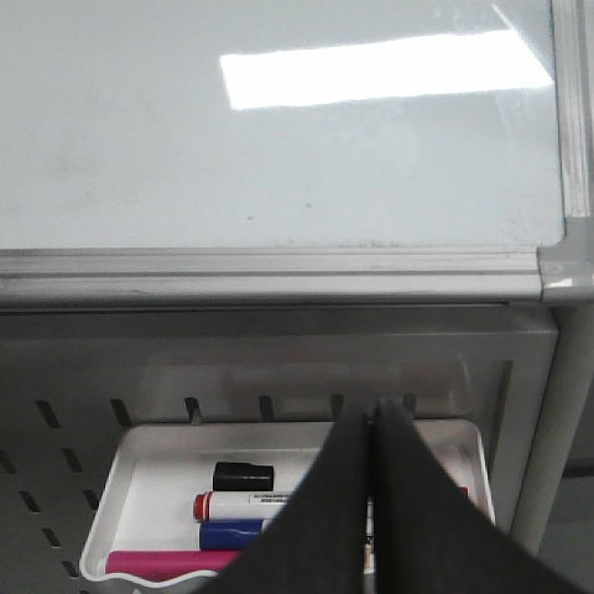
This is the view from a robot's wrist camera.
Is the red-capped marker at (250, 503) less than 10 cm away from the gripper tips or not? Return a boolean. false
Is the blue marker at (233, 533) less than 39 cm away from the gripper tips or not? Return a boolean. true
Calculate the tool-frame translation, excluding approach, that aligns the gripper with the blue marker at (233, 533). 6.9 cm to the left / 15.8 cm down
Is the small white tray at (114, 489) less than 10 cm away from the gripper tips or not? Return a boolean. false
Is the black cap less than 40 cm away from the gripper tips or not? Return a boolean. true
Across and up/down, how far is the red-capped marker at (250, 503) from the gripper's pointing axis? 6.3 cm to the left / 15.3 cm down
